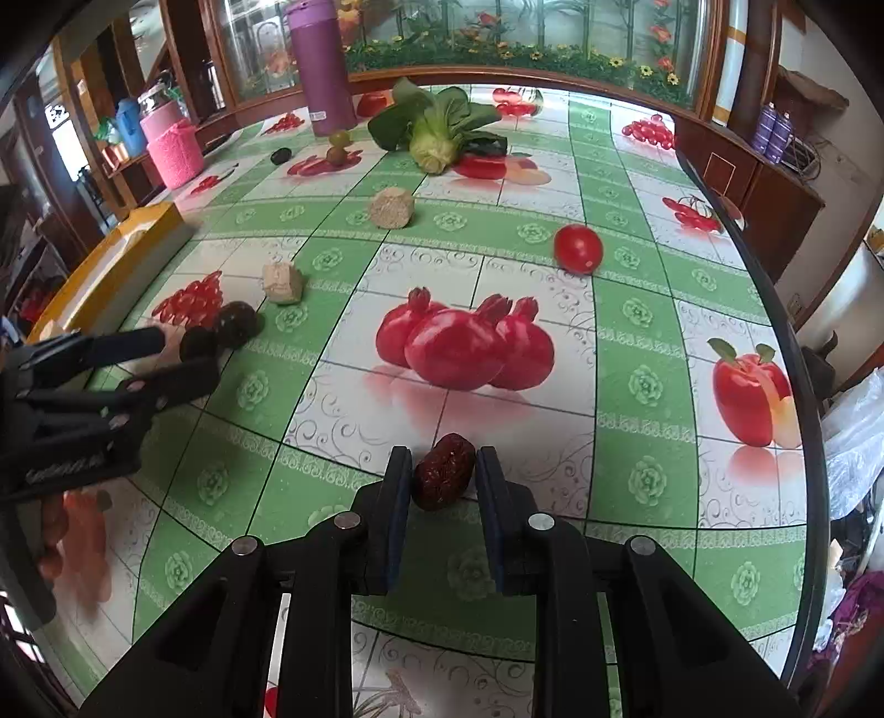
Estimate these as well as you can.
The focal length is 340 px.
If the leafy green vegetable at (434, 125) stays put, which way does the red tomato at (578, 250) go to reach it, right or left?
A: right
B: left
B
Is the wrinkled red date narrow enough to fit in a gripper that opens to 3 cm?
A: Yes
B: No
A
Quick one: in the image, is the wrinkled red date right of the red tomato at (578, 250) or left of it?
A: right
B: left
B
